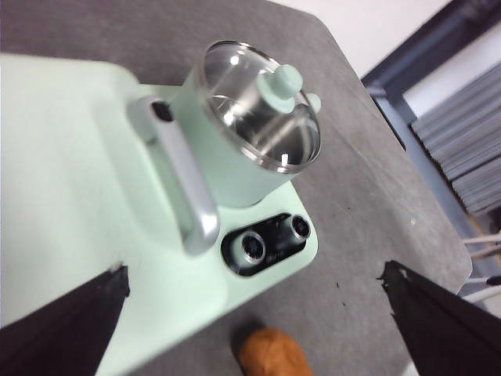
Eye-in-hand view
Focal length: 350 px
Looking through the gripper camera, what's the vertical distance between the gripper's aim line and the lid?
Up by 0.030 meters
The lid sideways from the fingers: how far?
Left by 0.003 meters
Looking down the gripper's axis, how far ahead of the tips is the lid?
0.269 meters
